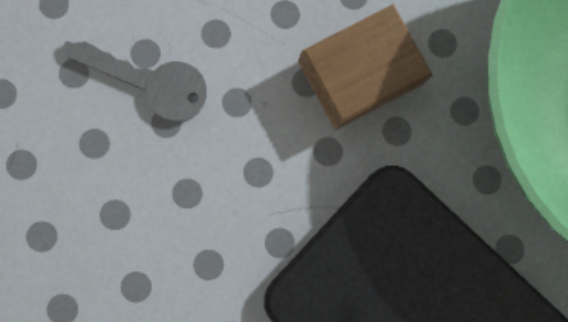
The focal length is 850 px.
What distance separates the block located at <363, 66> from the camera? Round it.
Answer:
About 0.30 metres.
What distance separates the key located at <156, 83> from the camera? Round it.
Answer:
About 0.31 metres.
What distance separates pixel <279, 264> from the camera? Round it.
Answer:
About 0.31 metres.
